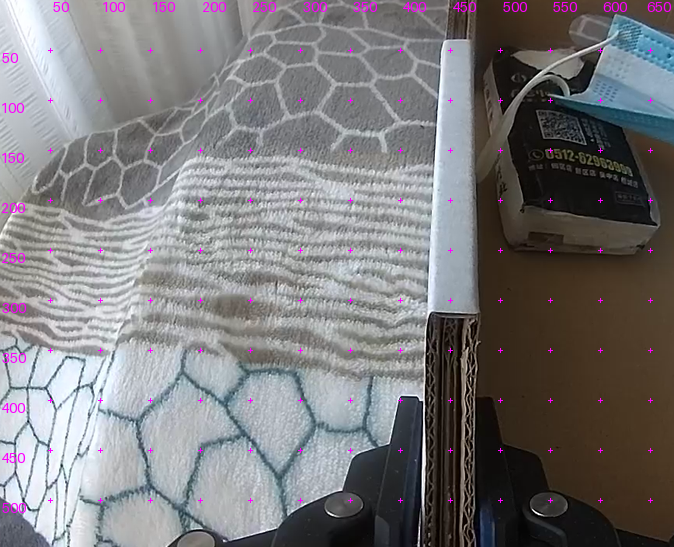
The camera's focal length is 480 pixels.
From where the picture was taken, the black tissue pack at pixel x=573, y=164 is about 6 in away.
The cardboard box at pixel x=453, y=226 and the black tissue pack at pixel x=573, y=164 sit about 3 in from each other.
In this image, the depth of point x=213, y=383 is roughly 6 in.
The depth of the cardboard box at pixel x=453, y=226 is 4 in.
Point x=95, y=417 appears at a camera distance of 6 in.
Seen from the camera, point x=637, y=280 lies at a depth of 6 in.
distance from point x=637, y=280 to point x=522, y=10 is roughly 5 in
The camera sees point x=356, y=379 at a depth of 6 in.
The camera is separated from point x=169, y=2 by 12 in.
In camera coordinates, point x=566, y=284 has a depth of 6 in.
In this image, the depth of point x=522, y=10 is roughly 7 in.
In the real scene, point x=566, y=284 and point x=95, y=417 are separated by 7 in, point to point.
